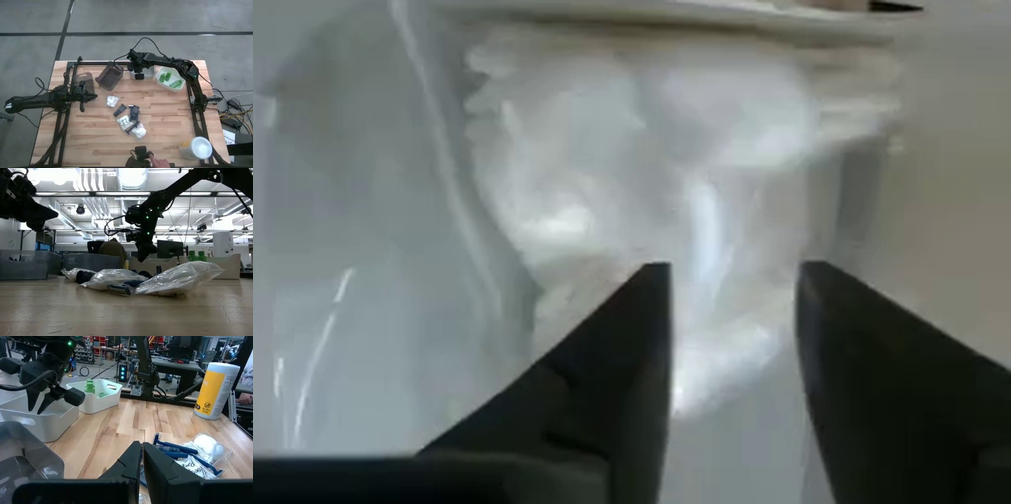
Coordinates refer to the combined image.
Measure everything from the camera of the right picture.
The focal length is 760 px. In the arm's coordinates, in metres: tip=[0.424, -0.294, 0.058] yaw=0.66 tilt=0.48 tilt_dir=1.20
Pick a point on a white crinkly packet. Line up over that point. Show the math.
White crinkly packet: at (635, 160)
Where the gripper would land: (683, 268)
Offset right in the image ≈ -0.008 m
Offset up in the image ≈ 0.019 m
Image right, in the arm's axes = (cos(yaw), sin(yaw)) = (cos(0.66), sin(0.66)) = (0.790, 0.613)
Image up, in the arm's axes = (-sin(yaw), cos(yaw)) = (-0.613, 0.790)
Move = offset right * image right + offset up * image up = -0.008 * (0.790, 0.613) + 0.019 * (-0.613, 0.790) = (-0.018, 0.010) m
Goal = tip + move = (0.424, -0.294) + (-0.018, 0.010) = (0.406, -0.284) m
Length of the move = sqrt((-0.018)^2 + 0.010^2) = 0.021 m
Lined up before the move (within 0.02 m)? 0.021 >= 0.02, so no
